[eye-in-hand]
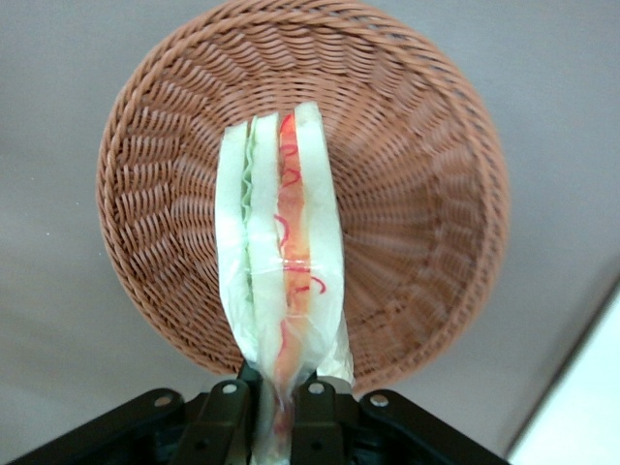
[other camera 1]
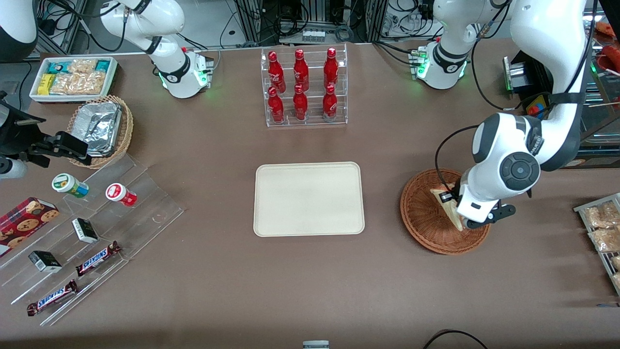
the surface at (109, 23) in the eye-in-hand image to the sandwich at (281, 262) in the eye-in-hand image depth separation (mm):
150
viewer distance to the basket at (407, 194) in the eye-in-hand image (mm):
289
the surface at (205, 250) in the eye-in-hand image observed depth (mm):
326
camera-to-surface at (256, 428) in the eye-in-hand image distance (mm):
120
